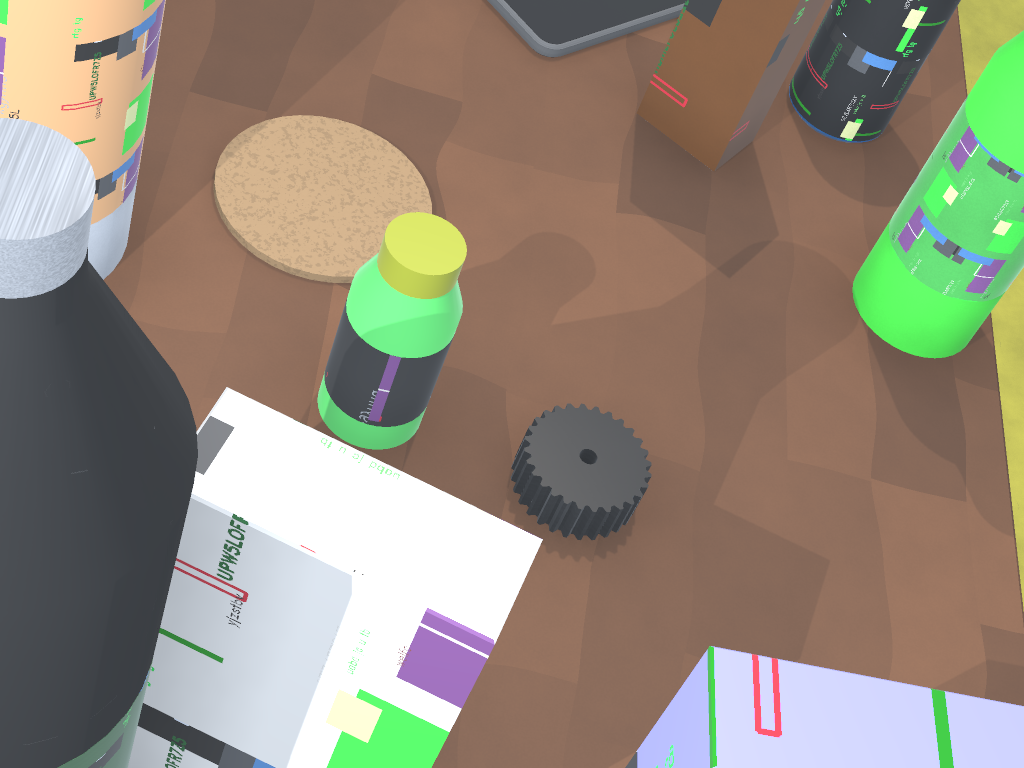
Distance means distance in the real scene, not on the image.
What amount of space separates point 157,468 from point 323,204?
408mm

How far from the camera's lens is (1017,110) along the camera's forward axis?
28.12 inches

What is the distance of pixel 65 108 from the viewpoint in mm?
622

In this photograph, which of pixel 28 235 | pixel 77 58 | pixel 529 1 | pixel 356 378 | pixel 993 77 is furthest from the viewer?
pixel 529 1

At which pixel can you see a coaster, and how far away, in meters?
(314, 194), 0.771 meters

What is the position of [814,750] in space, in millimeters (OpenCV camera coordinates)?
(78, 94, 462)

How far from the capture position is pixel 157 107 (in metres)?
0.783

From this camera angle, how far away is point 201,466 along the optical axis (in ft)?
1.523

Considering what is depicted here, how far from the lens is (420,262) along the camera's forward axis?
634 millimetres

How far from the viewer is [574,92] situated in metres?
0.865

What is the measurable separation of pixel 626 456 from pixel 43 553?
0.378m

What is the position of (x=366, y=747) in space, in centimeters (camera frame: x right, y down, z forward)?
(-4.1, 10.3, 51.3)

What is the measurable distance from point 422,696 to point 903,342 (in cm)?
39.7

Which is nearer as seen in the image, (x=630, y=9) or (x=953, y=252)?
(x=953, y=252)

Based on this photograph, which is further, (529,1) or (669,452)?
(529,1)

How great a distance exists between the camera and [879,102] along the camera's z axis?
872 mm

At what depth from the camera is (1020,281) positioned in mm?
2088

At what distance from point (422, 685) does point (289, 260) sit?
30.2cm
